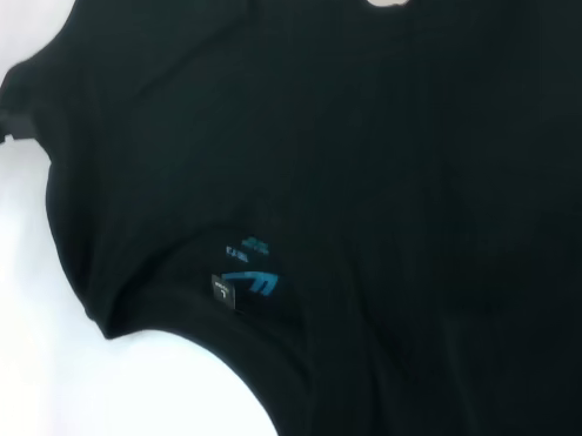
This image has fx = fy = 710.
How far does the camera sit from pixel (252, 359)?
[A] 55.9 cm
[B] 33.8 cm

[B] 33.8 cm

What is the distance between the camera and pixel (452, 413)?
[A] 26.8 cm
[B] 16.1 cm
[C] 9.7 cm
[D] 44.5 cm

[A] 26.8 cm

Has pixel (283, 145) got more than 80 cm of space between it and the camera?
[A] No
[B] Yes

[A] No

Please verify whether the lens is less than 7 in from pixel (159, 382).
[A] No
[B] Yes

[A] No

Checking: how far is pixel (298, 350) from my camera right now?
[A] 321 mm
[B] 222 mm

[A] 321 mm

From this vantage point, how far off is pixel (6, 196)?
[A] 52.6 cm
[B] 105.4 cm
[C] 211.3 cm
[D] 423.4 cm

[A] 52.6 cm

